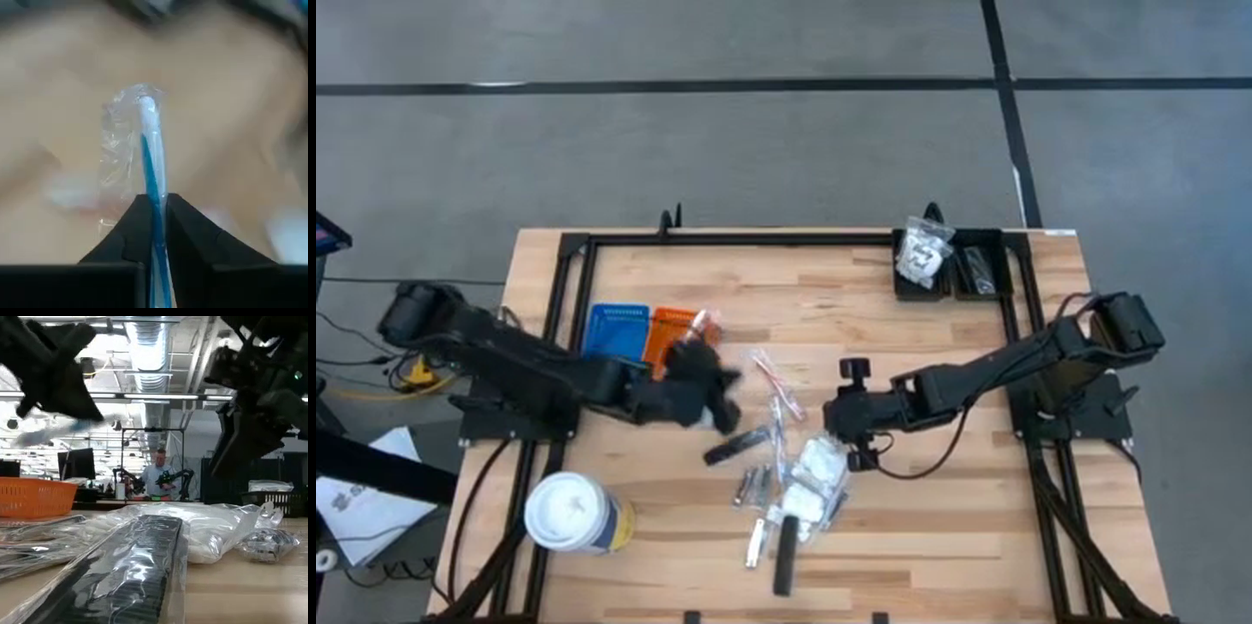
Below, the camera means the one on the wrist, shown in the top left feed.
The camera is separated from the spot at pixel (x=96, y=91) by 33.0 centimeters.
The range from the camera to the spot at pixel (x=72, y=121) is 29.5 centimeters.
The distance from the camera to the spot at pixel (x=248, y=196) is 29.3 centimeters.
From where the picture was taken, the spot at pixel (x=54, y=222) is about 23.0 centimeters away.
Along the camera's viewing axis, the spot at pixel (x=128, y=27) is 42.7 centimeters out.
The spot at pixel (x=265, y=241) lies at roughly 26.7 centimeters from the camera.
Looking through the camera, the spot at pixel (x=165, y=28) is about 44.9 centimeters away.
